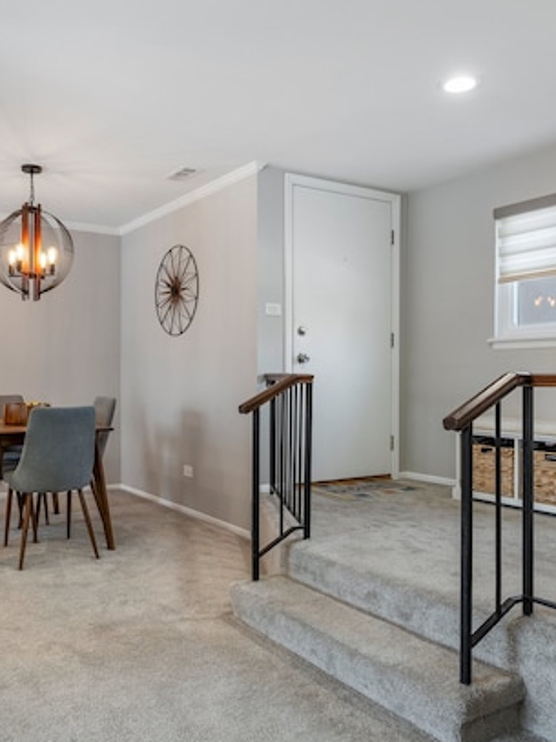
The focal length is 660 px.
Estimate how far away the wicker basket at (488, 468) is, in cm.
401.6
